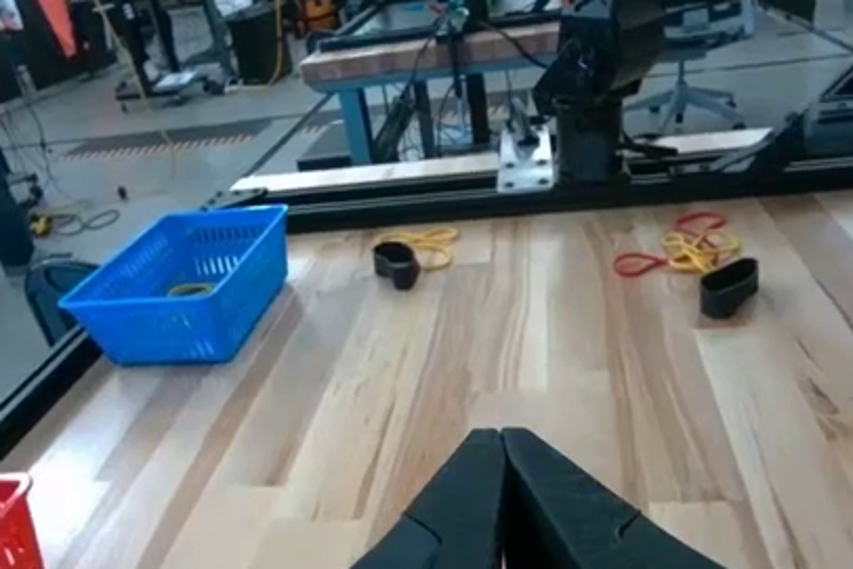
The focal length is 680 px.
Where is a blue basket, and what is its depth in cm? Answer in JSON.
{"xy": [202, 246], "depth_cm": 56.4}
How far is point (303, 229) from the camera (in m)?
0.64
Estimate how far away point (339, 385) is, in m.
0.42
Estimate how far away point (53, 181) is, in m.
3.97
